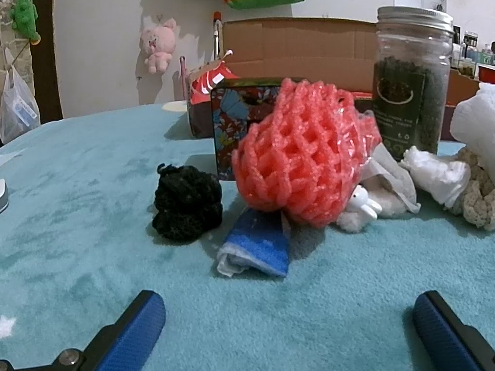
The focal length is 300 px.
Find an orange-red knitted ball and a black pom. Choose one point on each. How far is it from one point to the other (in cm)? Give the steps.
Orange-red knitted ball: pixel (297, 162), depth ≈ 11.2 cm
Black pom: pixel (189, 204), depth ≈ 13.9 cm
Difference across the image ≈ 5.3 cm
Depth difference = 13.9 - 11.2 = 2.7 cm
Straight-line distance = √(difference across the image² + depth difference²) = √(5.3² + 2.7²) = 5.9 cm
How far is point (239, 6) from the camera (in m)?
1.000
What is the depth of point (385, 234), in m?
0.153
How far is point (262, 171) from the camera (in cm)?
11.3
